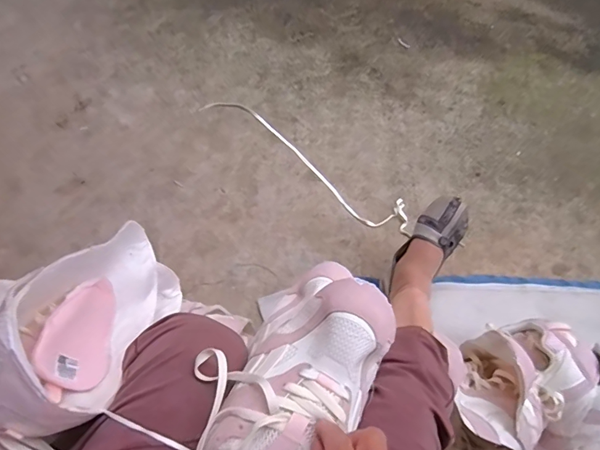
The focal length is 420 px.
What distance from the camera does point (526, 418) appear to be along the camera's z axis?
571mm

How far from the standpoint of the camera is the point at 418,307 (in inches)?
25.99

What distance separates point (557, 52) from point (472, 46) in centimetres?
25.7

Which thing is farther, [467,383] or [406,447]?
[467,383]

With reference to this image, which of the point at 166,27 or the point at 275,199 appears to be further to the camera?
the point at 166,27

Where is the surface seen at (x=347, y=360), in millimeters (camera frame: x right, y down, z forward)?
(42, 120, 374)

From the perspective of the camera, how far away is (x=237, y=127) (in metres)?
1.045

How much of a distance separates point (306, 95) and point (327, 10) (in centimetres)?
37.0

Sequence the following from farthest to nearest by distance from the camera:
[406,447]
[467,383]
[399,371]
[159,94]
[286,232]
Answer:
[159,94] > [286,232] > [467,383] > [399,371] > [406,447]

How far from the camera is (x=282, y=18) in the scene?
1.257 m

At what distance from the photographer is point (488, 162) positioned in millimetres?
1020

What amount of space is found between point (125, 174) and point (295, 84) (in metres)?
0.493

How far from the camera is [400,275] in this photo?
2.457 ft

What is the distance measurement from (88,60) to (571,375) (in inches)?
50.16

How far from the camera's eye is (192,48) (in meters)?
1.184

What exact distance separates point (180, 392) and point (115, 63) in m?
1.022

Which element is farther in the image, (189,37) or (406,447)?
(189,37)

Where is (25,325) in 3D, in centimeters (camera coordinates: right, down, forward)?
(-27.7, 10.1, 42.6)

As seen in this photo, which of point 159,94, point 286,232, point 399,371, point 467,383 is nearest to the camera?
point 399,371

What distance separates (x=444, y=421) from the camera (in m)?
0.439

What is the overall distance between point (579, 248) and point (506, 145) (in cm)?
29.9

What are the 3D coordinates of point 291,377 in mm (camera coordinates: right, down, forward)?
(-8, 135, 374)

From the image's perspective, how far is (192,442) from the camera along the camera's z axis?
0.362m
